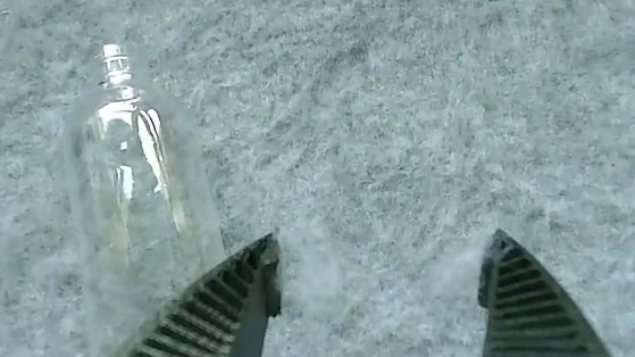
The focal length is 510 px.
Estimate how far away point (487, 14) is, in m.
0.20
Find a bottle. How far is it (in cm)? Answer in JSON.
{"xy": [143, 209], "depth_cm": 18.2}
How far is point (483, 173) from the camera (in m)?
0.18
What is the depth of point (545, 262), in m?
0.17
